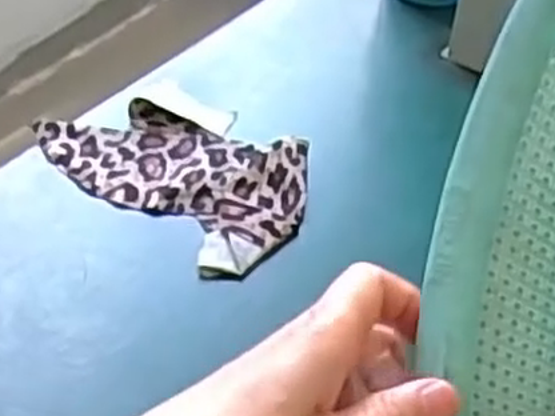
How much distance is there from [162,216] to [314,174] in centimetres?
9.9

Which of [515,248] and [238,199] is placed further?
[238,199]

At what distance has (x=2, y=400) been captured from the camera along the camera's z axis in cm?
41.2

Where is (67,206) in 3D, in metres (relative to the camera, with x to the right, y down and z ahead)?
(-0.115, -0.001, 0.505)

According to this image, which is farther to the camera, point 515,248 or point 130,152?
point 130,152

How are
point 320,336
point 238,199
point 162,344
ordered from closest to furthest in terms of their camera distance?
point 320,336
point 162,344
point 238,199

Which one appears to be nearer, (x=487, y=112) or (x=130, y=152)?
(x=487, y=112)

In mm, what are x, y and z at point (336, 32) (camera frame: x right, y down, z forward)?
(40, -120, 654)

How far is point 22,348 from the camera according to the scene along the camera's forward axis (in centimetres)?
43.2

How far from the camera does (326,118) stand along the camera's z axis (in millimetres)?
590

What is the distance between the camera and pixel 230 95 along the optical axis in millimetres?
586

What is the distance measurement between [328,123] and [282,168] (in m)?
0.074

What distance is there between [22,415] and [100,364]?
4.3 cm

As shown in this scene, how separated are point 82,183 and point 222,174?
3.11 inches

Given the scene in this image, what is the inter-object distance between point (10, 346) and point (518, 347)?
0.233 m

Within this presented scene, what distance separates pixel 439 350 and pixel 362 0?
425mm

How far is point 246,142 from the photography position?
0.555 m

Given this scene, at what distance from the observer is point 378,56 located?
0.639 m

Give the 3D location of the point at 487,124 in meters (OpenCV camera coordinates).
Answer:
(0.073, -0.029, 0.334)

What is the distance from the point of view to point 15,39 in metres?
1.771

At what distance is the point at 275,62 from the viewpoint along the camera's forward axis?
618mm

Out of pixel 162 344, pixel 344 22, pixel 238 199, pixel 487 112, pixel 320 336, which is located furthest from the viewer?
pixel 344 22

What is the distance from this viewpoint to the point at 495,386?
0.328 m
